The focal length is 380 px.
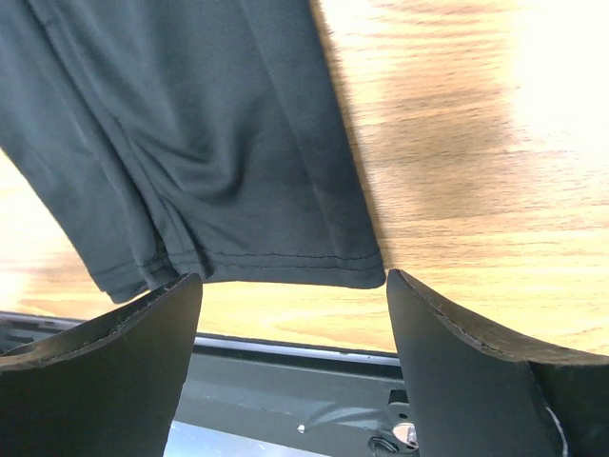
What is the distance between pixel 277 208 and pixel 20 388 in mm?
144

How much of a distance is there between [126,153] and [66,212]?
90 mm

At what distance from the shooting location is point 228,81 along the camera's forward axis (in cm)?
15.9

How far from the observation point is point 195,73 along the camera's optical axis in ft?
0.53

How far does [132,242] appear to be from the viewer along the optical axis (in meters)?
0.23

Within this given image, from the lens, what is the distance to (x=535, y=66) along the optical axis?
0.401 ft

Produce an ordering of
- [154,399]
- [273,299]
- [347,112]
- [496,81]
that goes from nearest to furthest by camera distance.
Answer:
[154,399]
[496,81]
[347,112]
[273,299]

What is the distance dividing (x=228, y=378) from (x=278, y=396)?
0.05 m

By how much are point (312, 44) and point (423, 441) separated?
0.14 m

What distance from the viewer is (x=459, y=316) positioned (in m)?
0.10

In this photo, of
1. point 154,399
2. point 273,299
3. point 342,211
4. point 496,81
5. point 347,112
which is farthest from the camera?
point 273,299

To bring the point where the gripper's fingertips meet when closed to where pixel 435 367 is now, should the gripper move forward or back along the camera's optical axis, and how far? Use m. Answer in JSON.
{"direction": "back", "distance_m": 0.054}

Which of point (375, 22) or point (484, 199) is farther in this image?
point (484, 199)

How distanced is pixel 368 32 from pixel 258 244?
0.393ft

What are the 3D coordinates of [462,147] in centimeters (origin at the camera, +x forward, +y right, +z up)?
(14.5, 6.1, 3.3)

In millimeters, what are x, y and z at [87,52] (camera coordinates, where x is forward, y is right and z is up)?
(173, -102, 83)

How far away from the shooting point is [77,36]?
17.0 centimetres

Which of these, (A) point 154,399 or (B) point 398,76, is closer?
(A) point 154,399

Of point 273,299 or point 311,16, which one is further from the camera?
point 273,299

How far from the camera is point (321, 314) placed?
234mm

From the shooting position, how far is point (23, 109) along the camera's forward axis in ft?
0.69

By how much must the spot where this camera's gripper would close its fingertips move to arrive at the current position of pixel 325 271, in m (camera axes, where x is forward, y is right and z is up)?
(0.053, 0.016, -0.002)

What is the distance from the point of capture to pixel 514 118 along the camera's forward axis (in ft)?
0.44

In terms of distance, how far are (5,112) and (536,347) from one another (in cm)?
27.8

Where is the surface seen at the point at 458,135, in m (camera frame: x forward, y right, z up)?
(0.144, 0.058, 0.037)

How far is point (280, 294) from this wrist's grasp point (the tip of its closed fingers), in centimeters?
8.9

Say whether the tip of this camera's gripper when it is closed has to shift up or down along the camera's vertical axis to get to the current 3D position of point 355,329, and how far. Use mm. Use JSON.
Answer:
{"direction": "down", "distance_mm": 42}
